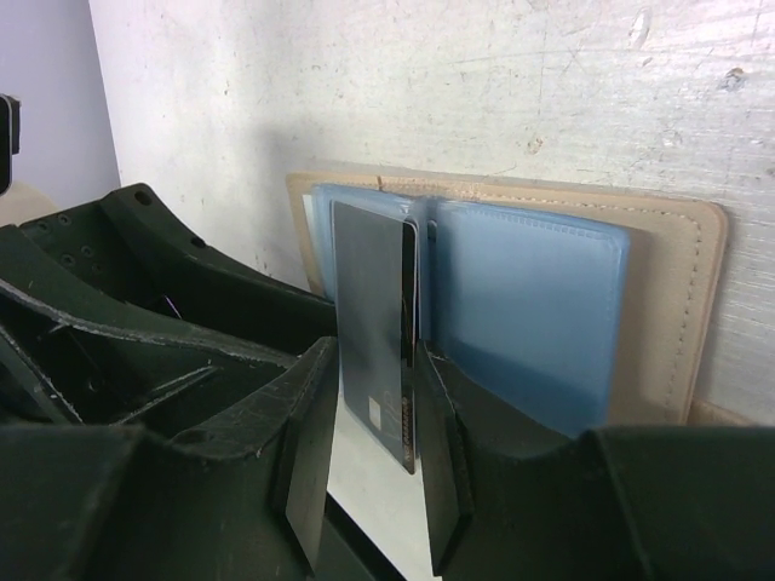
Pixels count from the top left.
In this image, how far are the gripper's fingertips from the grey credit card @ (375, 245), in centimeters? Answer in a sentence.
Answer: The grey credit card @ (375, 245) sits 3.5 centimeters from the gripper's fingertips.
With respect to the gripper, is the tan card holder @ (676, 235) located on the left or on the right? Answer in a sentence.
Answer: Measured against the claw, the tan card holder @ (676, 235) lies right.
